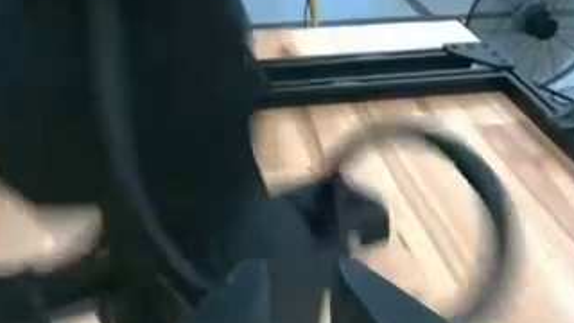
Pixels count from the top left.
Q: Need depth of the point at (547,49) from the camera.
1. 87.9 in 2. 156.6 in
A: 1.
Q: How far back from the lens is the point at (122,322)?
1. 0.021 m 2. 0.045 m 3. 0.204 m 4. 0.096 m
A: 3.
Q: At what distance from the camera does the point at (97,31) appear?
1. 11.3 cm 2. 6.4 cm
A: 1.
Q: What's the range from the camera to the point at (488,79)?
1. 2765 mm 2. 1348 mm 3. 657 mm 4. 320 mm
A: 3.
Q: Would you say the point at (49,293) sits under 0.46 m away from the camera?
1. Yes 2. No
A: 1.
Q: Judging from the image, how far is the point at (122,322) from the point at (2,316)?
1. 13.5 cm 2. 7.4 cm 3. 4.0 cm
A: 3.
